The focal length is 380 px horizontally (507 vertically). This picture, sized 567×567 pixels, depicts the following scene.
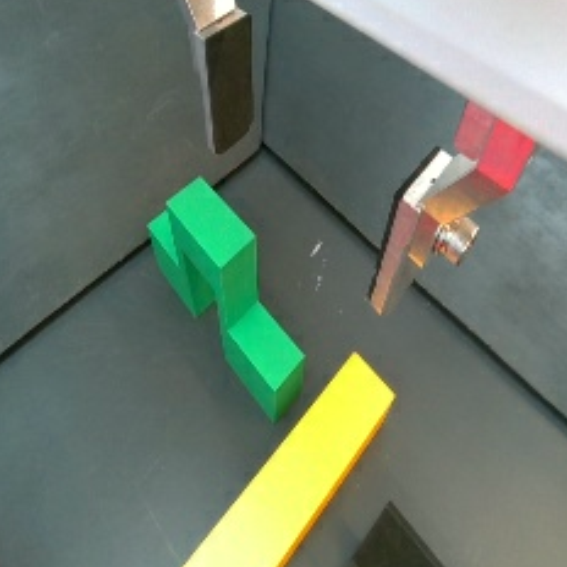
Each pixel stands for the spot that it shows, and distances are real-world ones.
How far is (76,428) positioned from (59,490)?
0.034 metres

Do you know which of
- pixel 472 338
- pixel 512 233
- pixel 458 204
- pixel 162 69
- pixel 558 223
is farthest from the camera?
pixel 162 69

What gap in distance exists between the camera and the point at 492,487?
28.0cm

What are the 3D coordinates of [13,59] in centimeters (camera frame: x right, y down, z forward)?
(-21.7, -13.5, 29.9)

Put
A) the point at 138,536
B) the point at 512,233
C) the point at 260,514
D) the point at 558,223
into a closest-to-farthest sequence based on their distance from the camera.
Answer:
1. the point at 260,514
2. the point at 138,536
3. the point at 558,223
4. the point at 512,233

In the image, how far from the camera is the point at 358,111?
36.5cm

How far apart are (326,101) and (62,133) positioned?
9.66 inches

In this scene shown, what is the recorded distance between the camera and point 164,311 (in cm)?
34.1

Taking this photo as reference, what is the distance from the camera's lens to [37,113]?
1.022ft

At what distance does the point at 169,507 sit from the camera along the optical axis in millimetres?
267

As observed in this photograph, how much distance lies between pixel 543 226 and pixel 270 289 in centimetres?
22.3

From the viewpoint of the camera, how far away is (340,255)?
1.236 feet

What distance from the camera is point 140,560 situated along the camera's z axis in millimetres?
251

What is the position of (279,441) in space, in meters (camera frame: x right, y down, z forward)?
(-0.003, 0.090, 0.291)

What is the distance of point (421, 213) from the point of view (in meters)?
0.114

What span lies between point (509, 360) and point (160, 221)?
1.004ft

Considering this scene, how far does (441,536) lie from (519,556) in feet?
0.169

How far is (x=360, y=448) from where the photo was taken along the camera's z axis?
0.258m

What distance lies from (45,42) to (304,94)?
0.238 metres

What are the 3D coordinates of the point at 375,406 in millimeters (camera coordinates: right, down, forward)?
(63, 64, 266)

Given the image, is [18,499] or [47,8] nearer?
[18,499]

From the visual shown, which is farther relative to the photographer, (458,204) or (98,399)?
(98,399)
